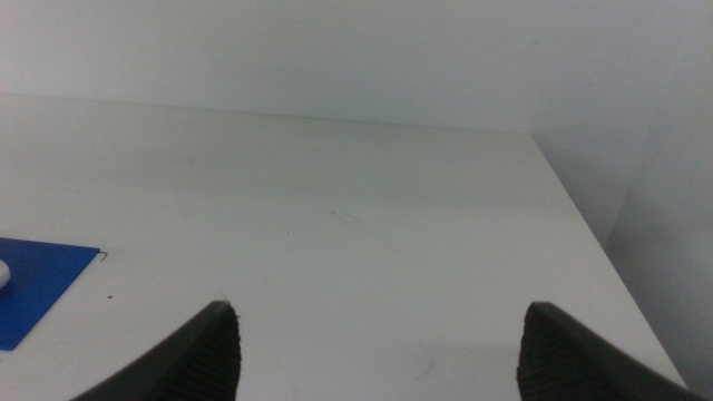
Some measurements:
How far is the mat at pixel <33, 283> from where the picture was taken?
Approximately 35.1 cm.

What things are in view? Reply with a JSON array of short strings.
["white surface", "pale walls", "flat blue item", "white object on the blue item", "two dark gripper fingers"]

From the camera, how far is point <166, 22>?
Depth: 59.9 cm.

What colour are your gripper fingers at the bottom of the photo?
Black

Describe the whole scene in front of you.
You are facing a mostly empty, pale surface with plain walls behind it and to the right. Part of a flat blue item with something white on it shows at the left edge. The tips of your two dark gripper fingers are visible at the bottom.

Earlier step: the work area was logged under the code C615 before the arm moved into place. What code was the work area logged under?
C615

